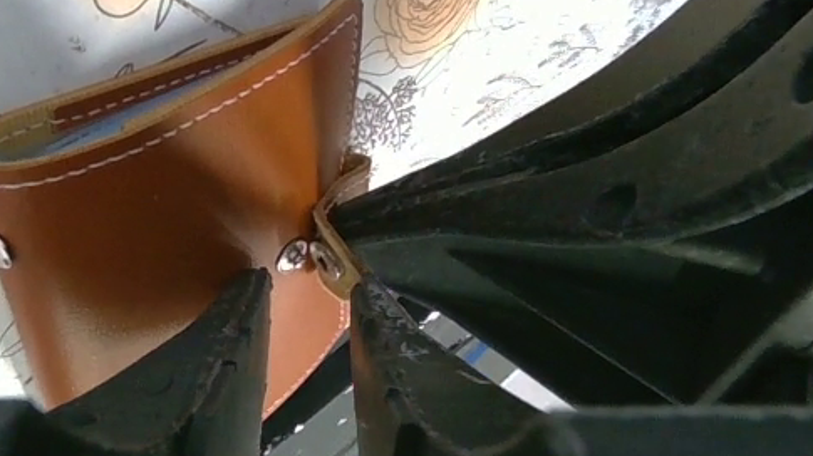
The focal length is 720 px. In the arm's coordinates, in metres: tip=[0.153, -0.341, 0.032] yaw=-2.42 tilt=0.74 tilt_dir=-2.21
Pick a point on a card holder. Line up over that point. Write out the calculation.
Card holder: pixel (151, 181)
Going straight down, the gripper lands at: (239, 228)
Gap right in the image ≈ -0.026 m
Gap up in the image ≈ 0.039 m
Image right, in the arm's axes = (cos(yaw), sin(yaw)) = (cos(-2.42), sin(-2.42)) = (-0.751, -0.661)
Image up, in the arm's axes = (-sin(yaw), cos(yaw)) = (0.661, -0.751)
Move = gap right * image right + gap up * image up = -0.026 * (-0.751, -0.661) + 0.039 * (0.661, -0.751) = (0.045, -0.012) m
Goal = tip + move = (0.153, -0.341) + (0.045, -0.012) = (0.198, -0.353) m
Distance to move = sqrt(0.045^2 + (-0.012)^2) = 0.047 m
Lined up before moving (within 0.02 m)? 0.047 >= 0.02, so no
